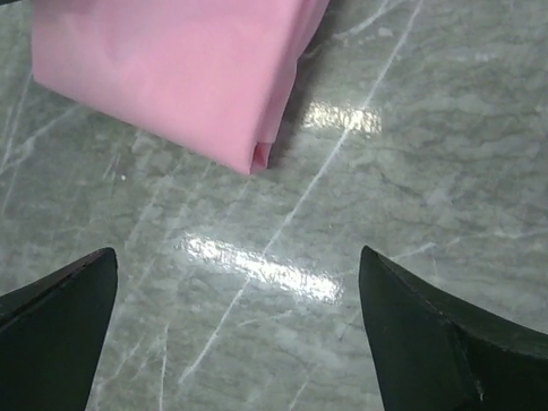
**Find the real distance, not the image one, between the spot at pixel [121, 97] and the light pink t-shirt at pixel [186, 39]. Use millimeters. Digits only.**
67

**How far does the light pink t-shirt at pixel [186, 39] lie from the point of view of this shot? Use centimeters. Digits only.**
29.3

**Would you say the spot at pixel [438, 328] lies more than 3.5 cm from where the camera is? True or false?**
True.

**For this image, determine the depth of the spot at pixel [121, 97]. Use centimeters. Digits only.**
31.9

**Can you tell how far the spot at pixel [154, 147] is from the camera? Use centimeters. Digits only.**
35.2

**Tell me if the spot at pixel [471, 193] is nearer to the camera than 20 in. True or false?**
True.

